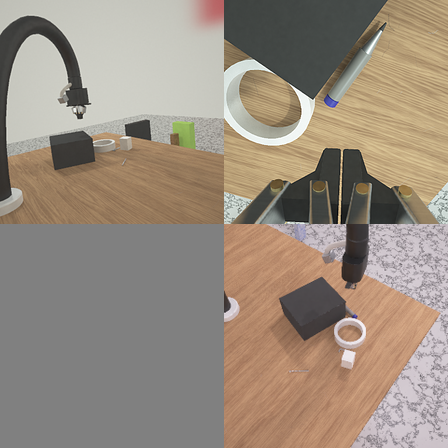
Query: Find the distance between the marker seen at (352, 69) and the camera. No need to be exact.
Result: About 178 millimeters
Query: Let me check the distance from the point at (265, 85) to the marker seen at (352, 69). No need to be exact.
Result: About 97 millimeters
Query: How far into the scene is the point at (431, 150), counting from the camera? No need to be exact.
Result: About 229 millimeters
Query: Where along the depth axis is the point at (265, 85), counting from the camera? No need to be exact.
Result: About 208 millimeters
Query: Are the camera and the point at (407, 94) separated by more than 140 millimeters? (yes/no)
Result: Yes
